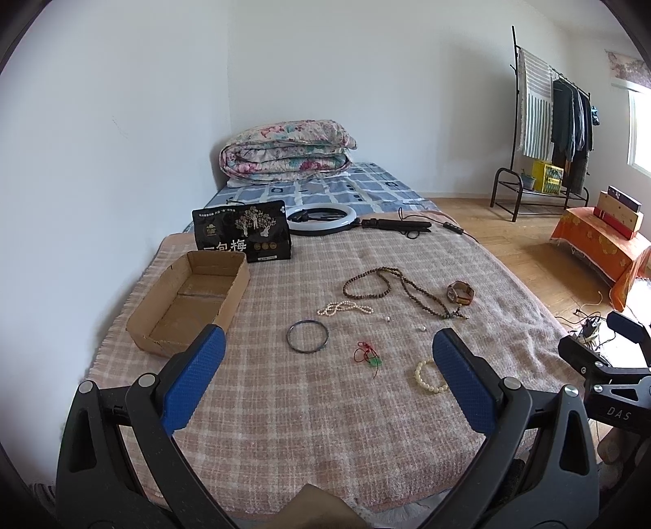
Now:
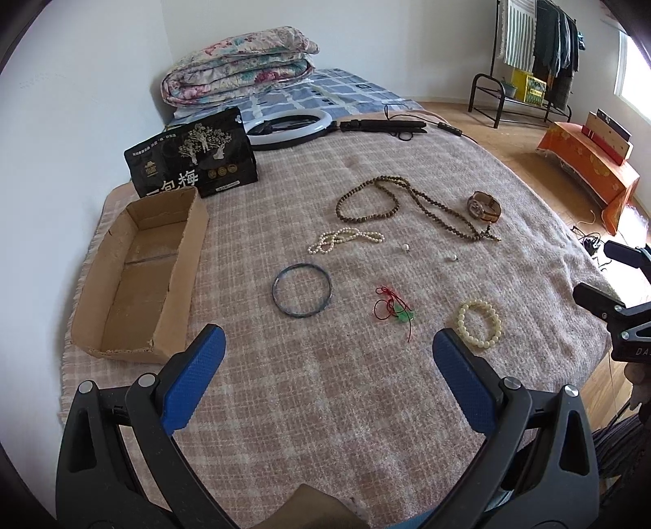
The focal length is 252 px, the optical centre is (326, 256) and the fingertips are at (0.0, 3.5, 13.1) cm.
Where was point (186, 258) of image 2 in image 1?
[230, 301]
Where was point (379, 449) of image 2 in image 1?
[337, 445]
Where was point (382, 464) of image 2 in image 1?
[336, 457]
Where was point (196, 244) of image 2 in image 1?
[238, 294]
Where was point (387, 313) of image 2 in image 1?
[363, 359]
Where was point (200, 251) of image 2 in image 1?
[240, 299]
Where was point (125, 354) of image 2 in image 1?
[174, 346]
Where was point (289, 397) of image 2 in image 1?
[282, 400]
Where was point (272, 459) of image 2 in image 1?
[258, 439]
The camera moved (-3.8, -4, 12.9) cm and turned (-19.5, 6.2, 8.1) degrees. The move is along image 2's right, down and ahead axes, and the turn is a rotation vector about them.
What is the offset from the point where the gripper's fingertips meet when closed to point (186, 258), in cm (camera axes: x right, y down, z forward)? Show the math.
Match in image 1: (230, 301)
Lens distortion: too large to triangulate
Estimated depth: about 27.4 cm
Right of the camera: about -17.1 cm
Down from the camera: about 0.3 cm
From the fingertips = (right, down, depth) - fingertips = (-17.1, 0.3, 27.4) - (0.0, 3.5, 13.1) = (-17.1, -3.2, 14.3) cm
Between the fingers? no
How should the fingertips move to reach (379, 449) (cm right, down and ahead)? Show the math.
Match in image 1: (337, 445)
Lens distortion: significant, but it mostly cancels in the depth
Corrected for the turn = (337, 445) rotated by (19.5, -6.2, -8.1) degrees = (327, 334)
Disparity in y = 334 - 449 = -115 px
Pixels from centre = 334 - 256 = 78 px
Depth = (focal length * move down - pixels from centre * move ahead) / disparity = (252 * (-4) - 78 * 12.9) / (-115) = (-1008 - 1006.2) / (-115) = -2014.2 / (-115) = 17.5 cm
Right of the camera: about 4.8 cm
Down from the camera: about 17.5 cm
From the fingertips = (right, down, depth) - fingertips = (4.8, 17.5, 17.5) - (0.0, 3.5, 13.1) = (4.8, 14.0, 4.4) cm
Between the fingers? no
